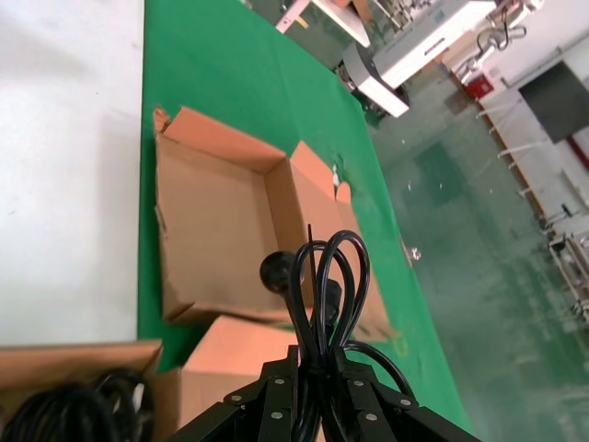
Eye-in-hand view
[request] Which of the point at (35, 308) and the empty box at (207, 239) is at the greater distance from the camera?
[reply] empty box at (207, 239)
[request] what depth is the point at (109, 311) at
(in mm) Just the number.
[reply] 317
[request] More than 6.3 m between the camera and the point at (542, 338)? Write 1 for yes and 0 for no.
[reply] 0
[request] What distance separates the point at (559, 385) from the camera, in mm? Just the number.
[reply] 3673
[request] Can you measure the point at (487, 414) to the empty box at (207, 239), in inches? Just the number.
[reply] 106.4
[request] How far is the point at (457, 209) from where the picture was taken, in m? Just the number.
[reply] 4.084
